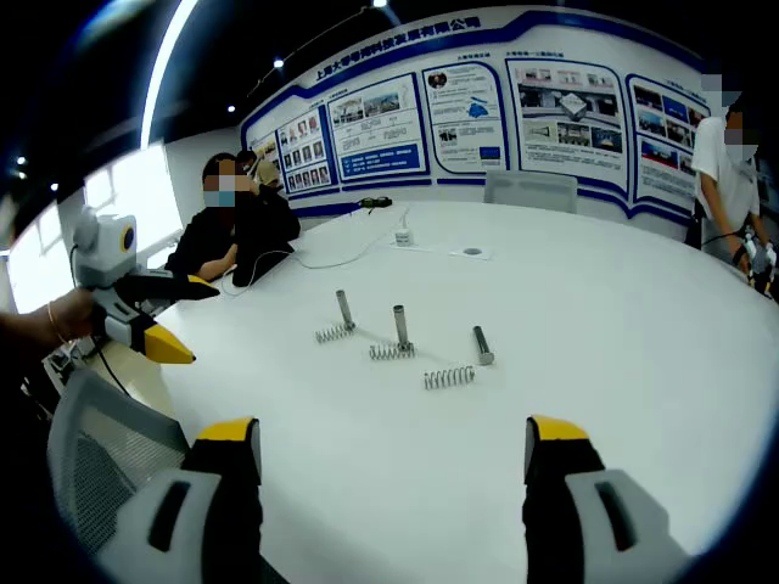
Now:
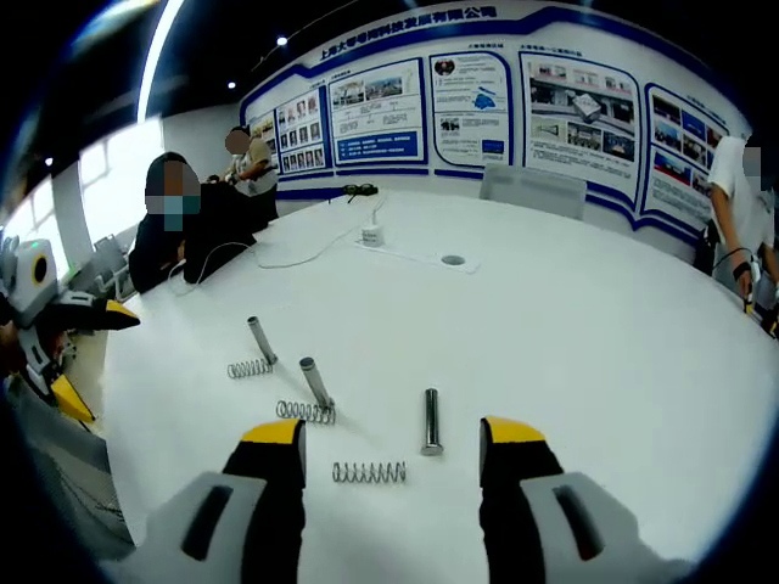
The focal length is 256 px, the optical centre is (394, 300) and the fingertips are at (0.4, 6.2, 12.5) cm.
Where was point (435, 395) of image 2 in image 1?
[480, 330]
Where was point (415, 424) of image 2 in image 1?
[471, 347]
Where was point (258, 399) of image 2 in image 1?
[348, 351]
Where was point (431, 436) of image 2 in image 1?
[484, 350]
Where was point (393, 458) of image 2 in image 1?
[463, 365]
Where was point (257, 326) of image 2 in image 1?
[342, 298]
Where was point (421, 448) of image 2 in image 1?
[479, 359]
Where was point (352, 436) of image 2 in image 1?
[428, 361]
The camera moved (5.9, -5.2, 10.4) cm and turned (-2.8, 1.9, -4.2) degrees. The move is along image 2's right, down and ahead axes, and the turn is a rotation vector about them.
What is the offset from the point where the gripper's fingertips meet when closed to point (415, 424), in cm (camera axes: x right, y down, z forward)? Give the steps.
Same point in image 1: (471, 347)
Lens distortion: too large to triangulate
Depth by eye: about 19.0 cm
Right of the camera: about 1.7 cm
Down from the camera: about 10.0 cm
Offset = (right, down, depth) - fingertips = (1.7, 10.0, 19.0) - (0.4, 6.2, 12.5) = (1.3, 3.8, 6.5) cm
Between the fingers? no
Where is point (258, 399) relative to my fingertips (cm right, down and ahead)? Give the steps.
Same point in image 1: (348, 351)
Lens distortion: too large to triangulate
Depth by eye: about 21.1 cm
Right of the camera: about -13.2 cm
Down from the camera: about 9.6 cm
Offset = (right, down, depth) - fingertips = (-13.2, 9.6, 21.1) - (0.4, 6.2, 12.5) = (-13.6, 3.4, 8.6) cm
Between the fingers? no
